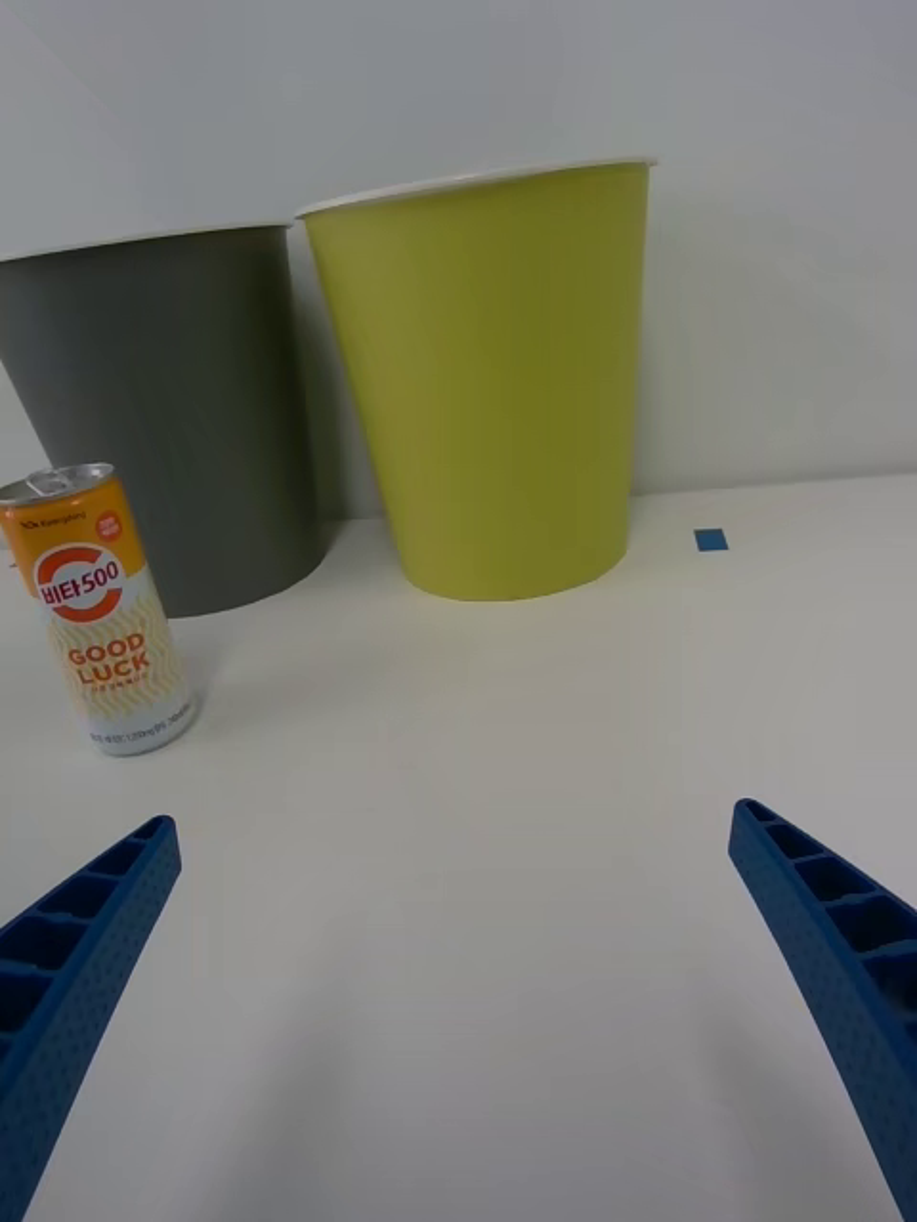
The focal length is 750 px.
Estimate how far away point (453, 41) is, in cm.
46.6
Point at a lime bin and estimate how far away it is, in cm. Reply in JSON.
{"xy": [497, 384], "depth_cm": 39.9}
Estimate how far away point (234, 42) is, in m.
0.482
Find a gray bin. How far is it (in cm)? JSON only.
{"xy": [182, 411], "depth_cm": 44.5}
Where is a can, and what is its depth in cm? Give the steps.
Position in the image: (98, 608)
Endpoints: (48, 470), (147, 751)
Span in the image = √((147 − 48)² + (751 − 470)²) = 298 px
Real span ≈ 14.0 cm
Depth = focal length × real span / span in the image = 750 × 14.0 / 298 = 35.2 cm
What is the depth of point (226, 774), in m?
0.346
